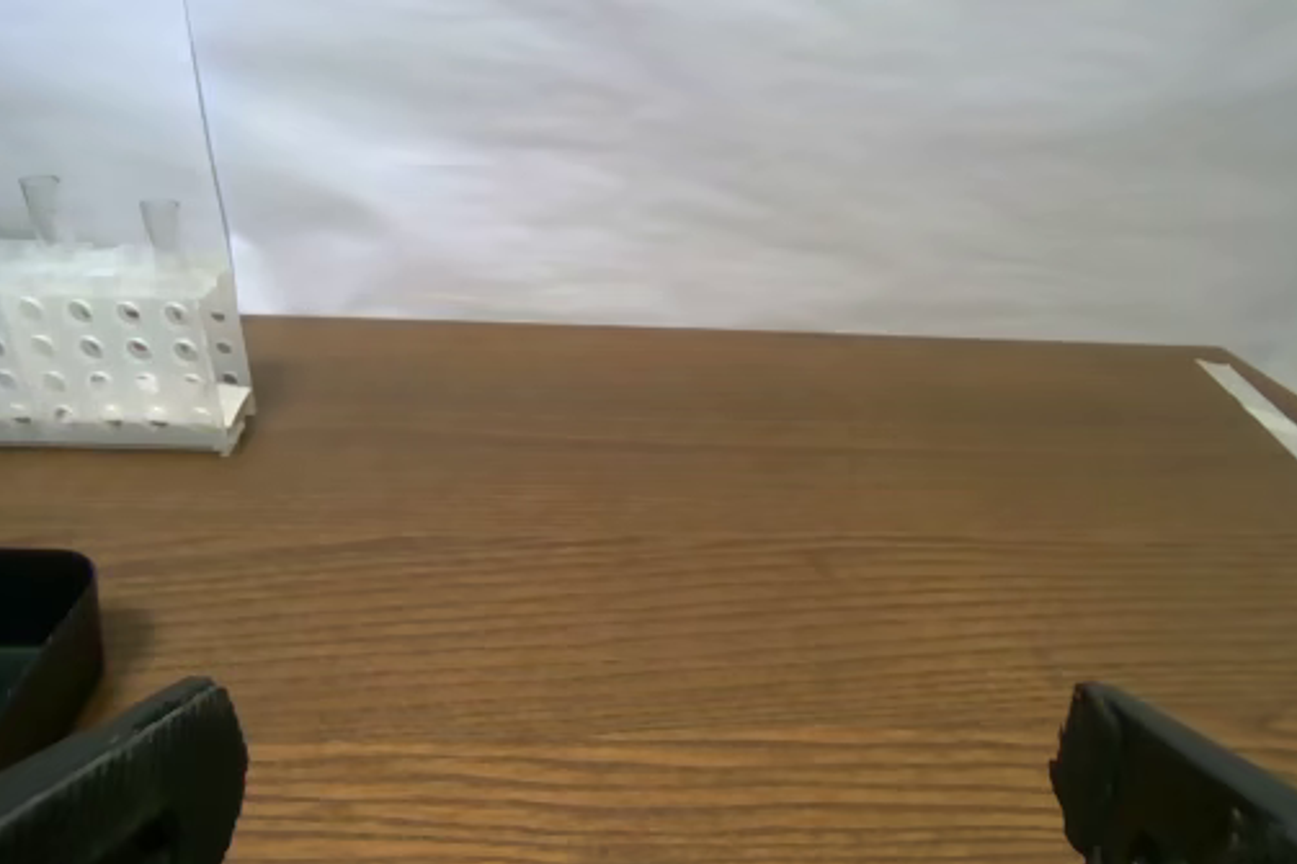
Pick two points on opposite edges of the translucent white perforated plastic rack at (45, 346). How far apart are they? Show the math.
Physical size ≈ 10.0 cm
Opposite edges: (37, 444), (39, 246)
Size in the image = sqrt((39 - 37)^2 + (444 - 246)^2) = 198 px
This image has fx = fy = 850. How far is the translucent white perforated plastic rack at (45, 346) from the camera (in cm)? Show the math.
Depth = focal length * physical size / size in the image = 850 * 10.0 / 198 = 42.9 cm
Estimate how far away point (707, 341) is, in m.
0.62
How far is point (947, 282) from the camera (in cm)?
64.2
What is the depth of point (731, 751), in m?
0.31
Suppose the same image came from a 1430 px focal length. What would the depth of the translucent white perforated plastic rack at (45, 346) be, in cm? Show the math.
Depth = focal length * physical size / size in the image = 1430 * 10.0 / 198 = 72.2 cm
